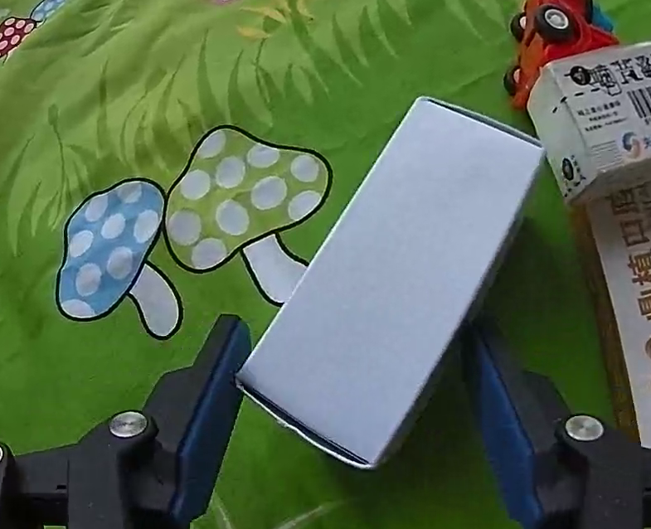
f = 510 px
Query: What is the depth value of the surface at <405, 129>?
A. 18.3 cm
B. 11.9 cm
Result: B.
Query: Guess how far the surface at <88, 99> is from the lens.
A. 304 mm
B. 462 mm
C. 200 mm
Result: C.
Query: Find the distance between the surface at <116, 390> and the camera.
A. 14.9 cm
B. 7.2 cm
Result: A.
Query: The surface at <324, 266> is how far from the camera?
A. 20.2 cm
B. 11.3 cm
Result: B.
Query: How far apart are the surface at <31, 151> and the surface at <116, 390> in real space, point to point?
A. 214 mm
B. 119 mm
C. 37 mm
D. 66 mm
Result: B.
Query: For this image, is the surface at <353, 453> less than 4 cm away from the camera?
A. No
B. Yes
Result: A.
